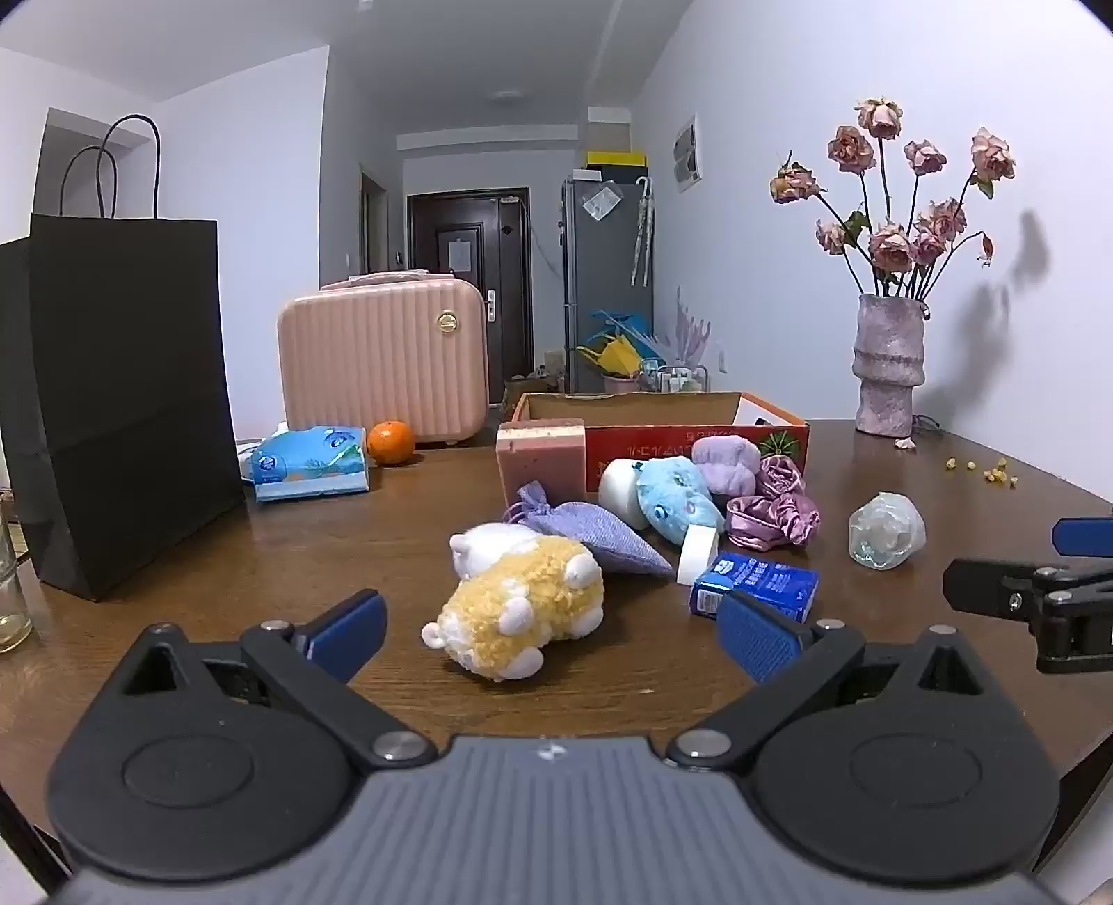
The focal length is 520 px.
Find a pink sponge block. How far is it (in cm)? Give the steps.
Pixel: (547, 450)
Edge pixels: (498, 463), (585, 461)
Size in the image = sqrt((585 - 498)^2 + (463 - 461)^2) = 87 px
Actual size ≈ 6.8 cm
Distance = focal length * actual size / size in the image = 520 * 6.8 / 87 = 40.6 cm
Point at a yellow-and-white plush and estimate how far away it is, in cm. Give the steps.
Pixel: (539, 595)
Edge pixels: (453, 659), (593, 558)
Size in the image = sqrt((593 - 453)^2 + (659 - 558)^2) = 173 px
Actual size ≈ 9.4 cm
Distance = focal length * actual size / size in the image = 520 * 9.4 / 173 = 28.3 cm
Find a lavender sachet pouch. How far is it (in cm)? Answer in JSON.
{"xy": [612, 541], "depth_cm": 33.1}
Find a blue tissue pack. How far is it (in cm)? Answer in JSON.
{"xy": [782, 585], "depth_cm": 29.5}
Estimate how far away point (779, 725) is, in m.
0.06
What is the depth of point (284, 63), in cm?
209.8
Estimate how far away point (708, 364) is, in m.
2.27
